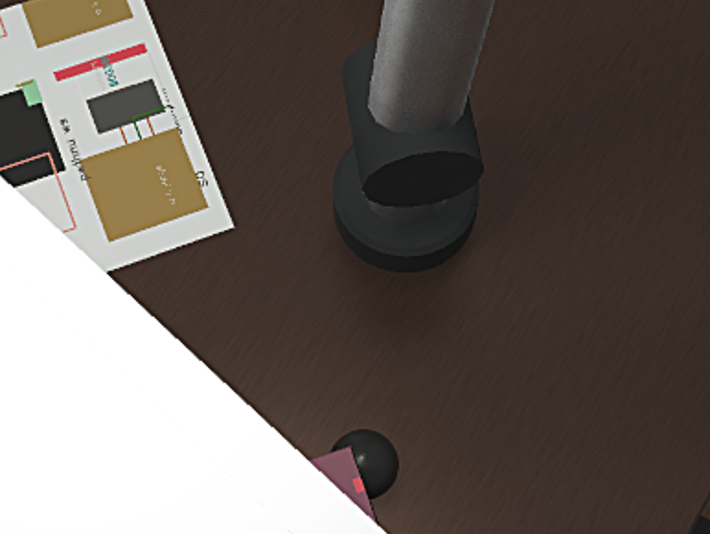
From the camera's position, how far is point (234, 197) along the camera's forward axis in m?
1.054

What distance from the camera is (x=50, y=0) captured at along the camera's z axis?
1110 millimetres

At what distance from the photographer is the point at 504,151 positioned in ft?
3.505

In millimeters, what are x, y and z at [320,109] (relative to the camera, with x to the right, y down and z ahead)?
(-23, -106, 1079)

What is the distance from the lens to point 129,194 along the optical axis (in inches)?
41.51

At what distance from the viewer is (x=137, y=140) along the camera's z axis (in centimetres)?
106.9

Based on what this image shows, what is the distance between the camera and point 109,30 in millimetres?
1101

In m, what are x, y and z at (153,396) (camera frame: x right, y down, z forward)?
(-0.053, 0.034, 0.423)

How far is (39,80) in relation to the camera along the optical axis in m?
1.086

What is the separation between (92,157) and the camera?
1.064m

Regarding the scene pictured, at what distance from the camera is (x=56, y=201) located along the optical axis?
41.42 inches

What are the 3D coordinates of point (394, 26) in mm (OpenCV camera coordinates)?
(20, -121, 814)
